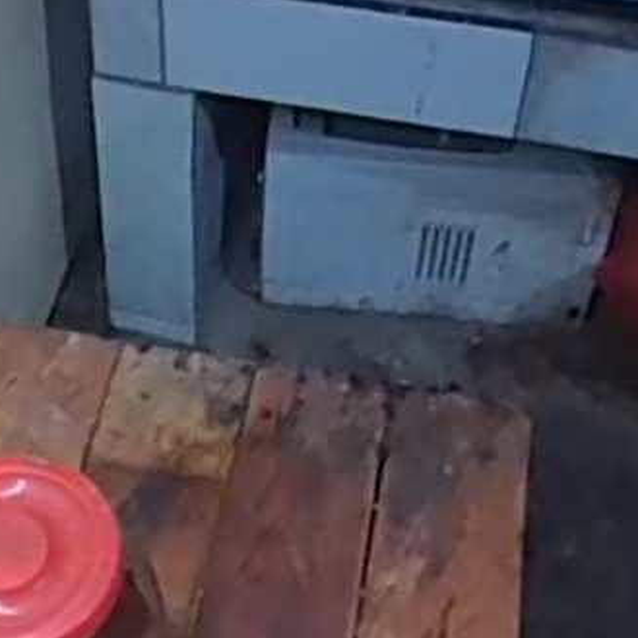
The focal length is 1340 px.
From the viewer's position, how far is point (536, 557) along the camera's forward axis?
167.5 cm

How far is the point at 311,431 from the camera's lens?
83.0 cm

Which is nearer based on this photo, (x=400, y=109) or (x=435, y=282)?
(x=400, y=109)

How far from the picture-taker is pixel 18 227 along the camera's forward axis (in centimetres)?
172.9

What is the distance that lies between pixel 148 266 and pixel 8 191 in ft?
0.687

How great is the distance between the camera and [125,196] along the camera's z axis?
1.702 m

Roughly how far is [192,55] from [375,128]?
257 millimetres

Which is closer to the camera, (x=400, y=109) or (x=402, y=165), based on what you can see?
(x=400, y=109)

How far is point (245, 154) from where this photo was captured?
1739 mm

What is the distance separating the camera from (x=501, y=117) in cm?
149.3

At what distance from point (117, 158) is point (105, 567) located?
3.616 ft

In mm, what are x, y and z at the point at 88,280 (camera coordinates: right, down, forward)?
(-311, -52, 1792)

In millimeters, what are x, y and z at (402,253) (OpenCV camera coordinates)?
(111, -90, 1818)

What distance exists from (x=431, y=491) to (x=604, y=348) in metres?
1.144

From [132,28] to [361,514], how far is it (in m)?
0.887

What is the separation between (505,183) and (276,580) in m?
1.020

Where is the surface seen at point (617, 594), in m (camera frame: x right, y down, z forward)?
(0.348, 0.321, 1.653)

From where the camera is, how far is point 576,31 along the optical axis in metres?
1.405

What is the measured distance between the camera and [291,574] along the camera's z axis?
2.493 feet

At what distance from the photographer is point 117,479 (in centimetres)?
80.1
